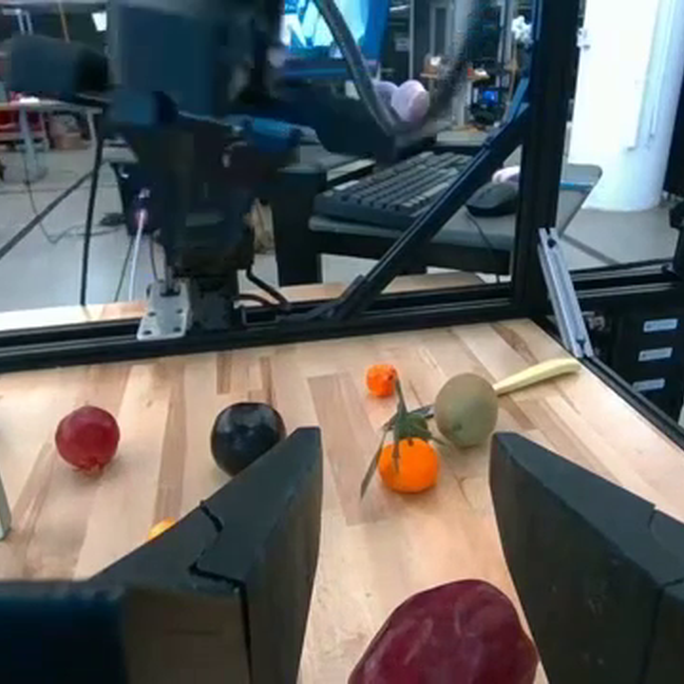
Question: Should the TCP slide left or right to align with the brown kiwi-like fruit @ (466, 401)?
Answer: That's right.

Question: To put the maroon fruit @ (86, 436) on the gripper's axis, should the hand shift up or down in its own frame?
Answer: You'd move down.

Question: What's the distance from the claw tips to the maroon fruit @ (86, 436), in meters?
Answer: Distance is 0.419 meters.

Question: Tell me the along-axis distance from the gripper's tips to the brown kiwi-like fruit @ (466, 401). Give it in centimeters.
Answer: About 34.6 centimeters.

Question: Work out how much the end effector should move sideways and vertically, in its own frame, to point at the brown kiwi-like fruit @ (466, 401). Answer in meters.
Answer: You'd move 0.079 meters right and 0.151 meters down.

